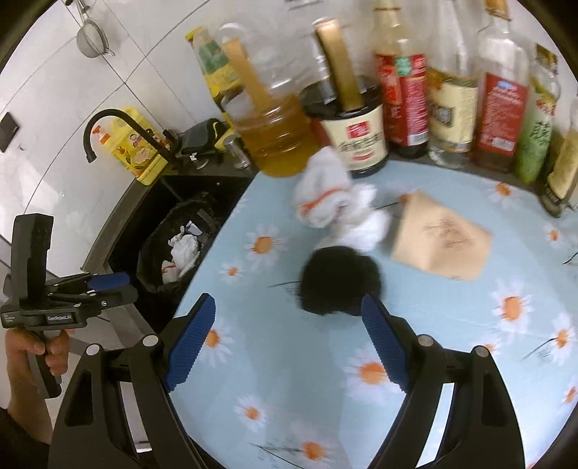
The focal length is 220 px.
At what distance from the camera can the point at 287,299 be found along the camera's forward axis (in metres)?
0.232

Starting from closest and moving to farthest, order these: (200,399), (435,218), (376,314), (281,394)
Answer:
1. (376,314)
2. (435,218)
3. (281,394)
4. (200,399)

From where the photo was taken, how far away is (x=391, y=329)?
79mm

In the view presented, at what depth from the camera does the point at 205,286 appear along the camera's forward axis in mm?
283

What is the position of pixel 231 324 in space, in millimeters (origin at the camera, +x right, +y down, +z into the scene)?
(-65, 100, 241)

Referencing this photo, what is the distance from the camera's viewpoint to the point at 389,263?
0.207 metres

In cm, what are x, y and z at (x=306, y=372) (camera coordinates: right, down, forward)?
(2.0, 12.7, 18.4)

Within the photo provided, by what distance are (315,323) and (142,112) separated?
76.8cm

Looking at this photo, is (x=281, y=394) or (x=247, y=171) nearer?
(x=281, y=394)

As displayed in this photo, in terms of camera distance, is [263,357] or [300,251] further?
[300,251]

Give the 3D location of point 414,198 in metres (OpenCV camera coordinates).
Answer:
(0.113, -0.036, 0.170)

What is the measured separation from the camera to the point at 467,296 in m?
0.156

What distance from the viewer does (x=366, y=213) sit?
19.3 centimetres

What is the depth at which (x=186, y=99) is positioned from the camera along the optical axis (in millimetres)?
434

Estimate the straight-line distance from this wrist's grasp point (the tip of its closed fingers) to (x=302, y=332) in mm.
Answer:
98

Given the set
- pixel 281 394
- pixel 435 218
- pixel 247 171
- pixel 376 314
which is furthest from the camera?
pixel 247 171

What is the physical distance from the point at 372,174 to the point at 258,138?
0.524 feet

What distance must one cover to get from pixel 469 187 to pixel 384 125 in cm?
13.8

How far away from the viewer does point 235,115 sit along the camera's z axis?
0.257 meters

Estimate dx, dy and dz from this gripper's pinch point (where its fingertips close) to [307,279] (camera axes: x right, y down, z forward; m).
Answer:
(0.018, 0.000, 0.066)

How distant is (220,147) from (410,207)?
1.366 feet

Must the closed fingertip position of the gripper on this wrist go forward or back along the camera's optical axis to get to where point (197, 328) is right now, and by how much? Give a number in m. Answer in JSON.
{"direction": "back", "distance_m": 0.038}

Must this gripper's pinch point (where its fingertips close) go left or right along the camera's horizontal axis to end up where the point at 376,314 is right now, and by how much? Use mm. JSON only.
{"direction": "right", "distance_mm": 42}

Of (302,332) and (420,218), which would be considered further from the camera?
(302,332)

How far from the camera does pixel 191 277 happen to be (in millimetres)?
393

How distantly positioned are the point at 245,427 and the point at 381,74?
41.1cm

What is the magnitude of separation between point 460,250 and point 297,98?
0.812 ft
